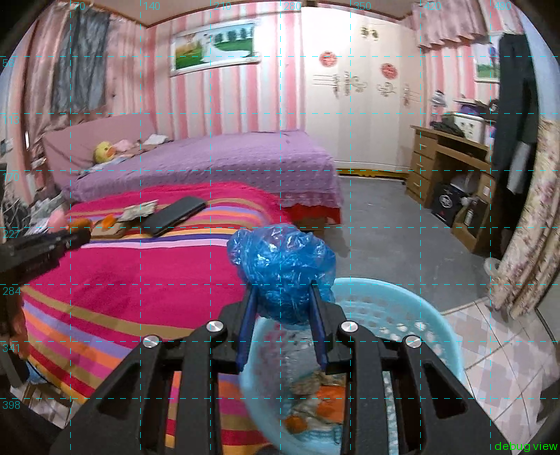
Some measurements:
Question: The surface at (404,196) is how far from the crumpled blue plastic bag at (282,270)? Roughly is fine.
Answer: 2.2 m

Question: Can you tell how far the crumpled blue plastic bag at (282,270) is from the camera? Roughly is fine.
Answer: 0.1 m

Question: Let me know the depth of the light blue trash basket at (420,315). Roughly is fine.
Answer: 0.2 m

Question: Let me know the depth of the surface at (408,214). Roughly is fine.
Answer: 1.6 m

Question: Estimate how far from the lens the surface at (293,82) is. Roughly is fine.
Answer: 2.4 m

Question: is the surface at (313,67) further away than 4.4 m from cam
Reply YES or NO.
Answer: NO

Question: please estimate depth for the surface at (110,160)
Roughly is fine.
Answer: 1.5 m

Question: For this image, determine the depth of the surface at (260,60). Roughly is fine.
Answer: 2.2 m

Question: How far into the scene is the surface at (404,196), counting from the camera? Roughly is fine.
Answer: 1.9 m

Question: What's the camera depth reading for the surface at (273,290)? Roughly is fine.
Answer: 0.1 m

